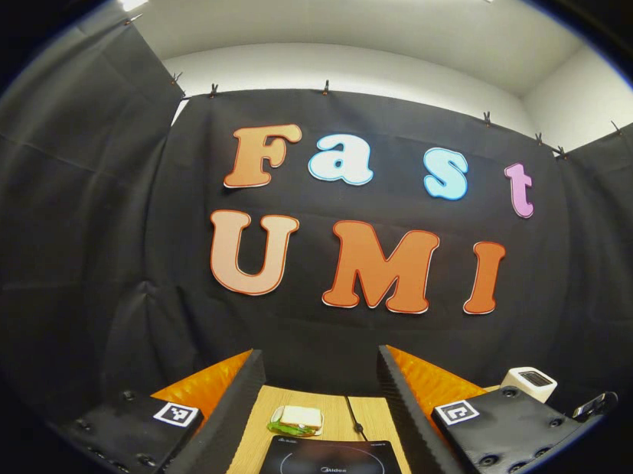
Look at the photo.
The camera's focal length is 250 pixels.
i need the depth for the surface at (x=238, y=209)
Give it in mm.
687
Give an estimate of the distance between the surface at (x=238, y=209) and the surface at (x=421, y=112). Give it in mm.
702
Is the surface at (x=129, y=274) at less than 1100 millimeters from the camera? (Y/N)
Y
Report the point-to-point distance between the surface at (x=246, y=196) and the surface at (x=135, y=338). Give it in mm.
658
Is the surface at (x=341, y=109) less than 300 millimeters from the camera? (Y/N)
N
Camera-to-surface at (x=246, y=196) range? Give it in mm.
686
What depth does the camera see the surface at (x=135, y=338) at? Give it in mm.
578
Along the viewing direction, how far away is the surface at (x=273, y=370)? Give it in mm.
654
